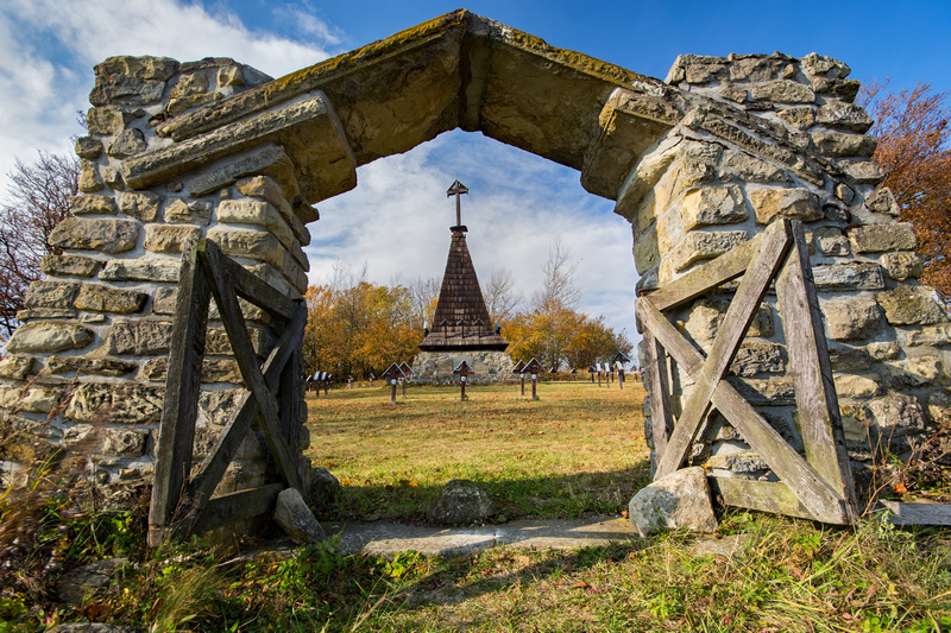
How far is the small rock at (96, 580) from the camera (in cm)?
189.3
